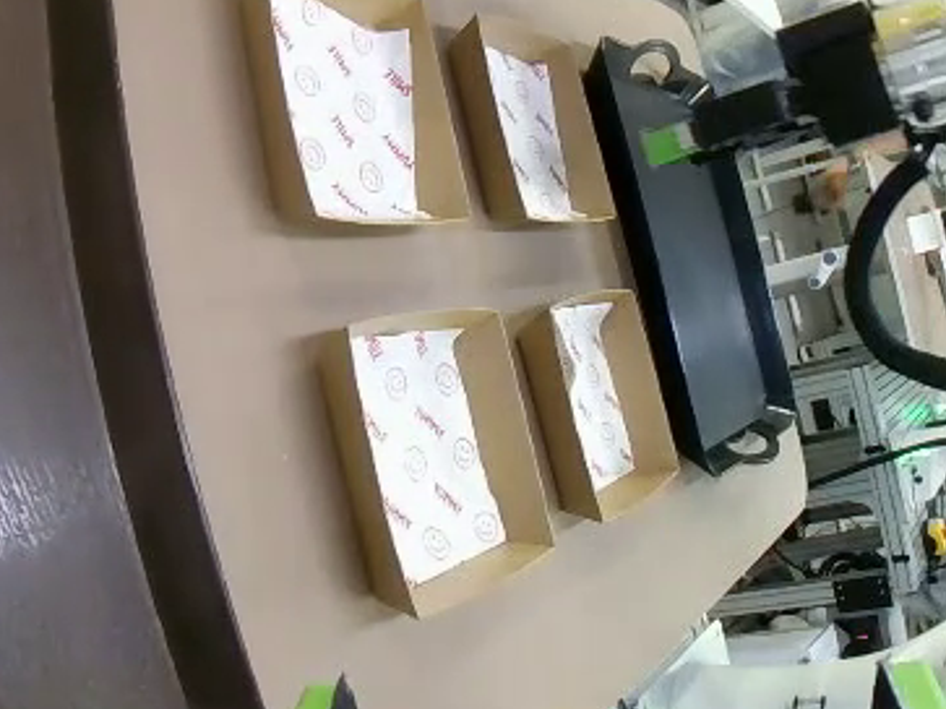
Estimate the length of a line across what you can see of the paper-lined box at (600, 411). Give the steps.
Actual span ≈ 15.2 cm
Endpoints: (570, 298), (627, 509)
Span in the image = √((627 − 570)² + (509 − 298)²) = 219 px
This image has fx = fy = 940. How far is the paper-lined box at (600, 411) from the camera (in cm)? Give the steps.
Depth = focal length × actual span ÷ span in the image = 940 × 15.2 ÷ 219 = 65.2 cm
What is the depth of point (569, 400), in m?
0.603
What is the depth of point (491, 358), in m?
0.556
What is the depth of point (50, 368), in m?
0.309
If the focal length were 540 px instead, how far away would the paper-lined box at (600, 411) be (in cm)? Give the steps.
Depth = focal length × actual span ÷ span in the image = 540 × 15.2 ÷ 219 = 37.5 cm
